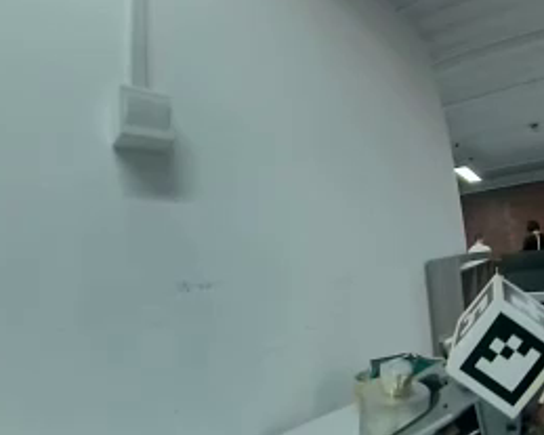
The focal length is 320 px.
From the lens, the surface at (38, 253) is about 37.3 cm away.
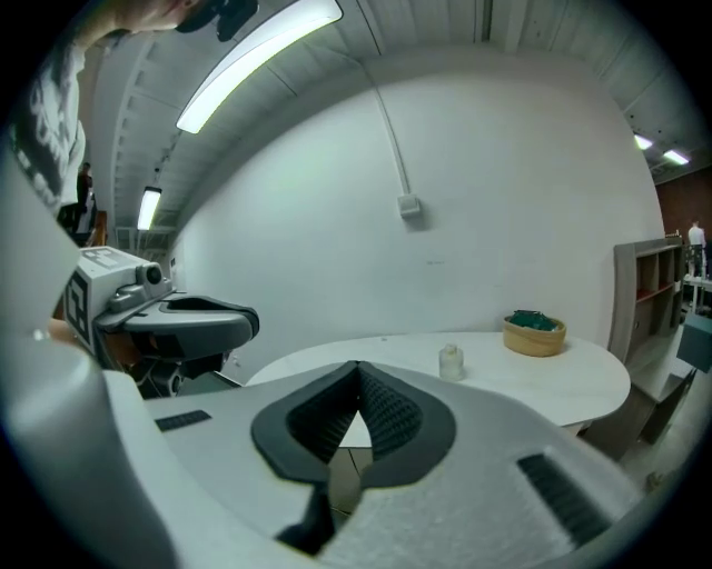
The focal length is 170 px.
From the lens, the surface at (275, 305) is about 107.0 cm away.
